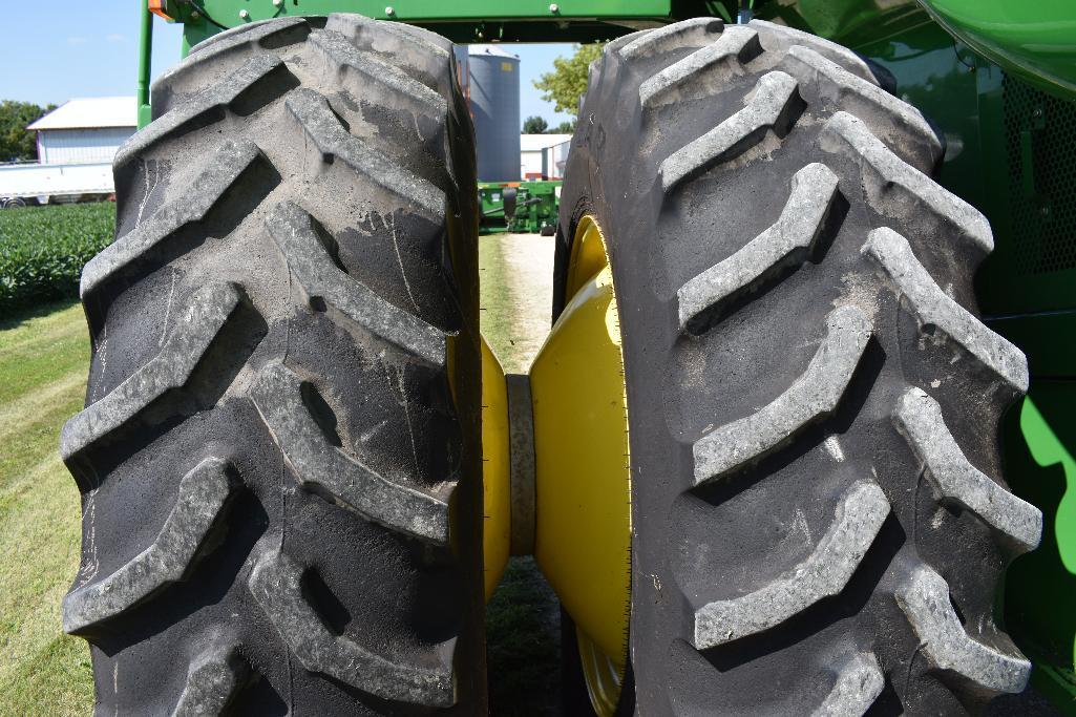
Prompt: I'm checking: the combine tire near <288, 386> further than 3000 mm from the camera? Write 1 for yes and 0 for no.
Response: 0

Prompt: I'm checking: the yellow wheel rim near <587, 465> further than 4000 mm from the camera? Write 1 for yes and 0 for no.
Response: 0

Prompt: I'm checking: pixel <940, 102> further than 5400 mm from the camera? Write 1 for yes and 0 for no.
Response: 0

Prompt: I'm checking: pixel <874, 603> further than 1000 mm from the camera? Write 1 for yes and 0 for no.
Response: 1

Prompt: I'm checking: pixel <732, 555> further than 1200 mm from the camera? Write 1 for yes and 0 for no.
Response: 1

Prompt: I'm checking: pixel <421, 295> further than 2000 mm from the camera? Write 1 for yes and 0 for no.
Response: 1

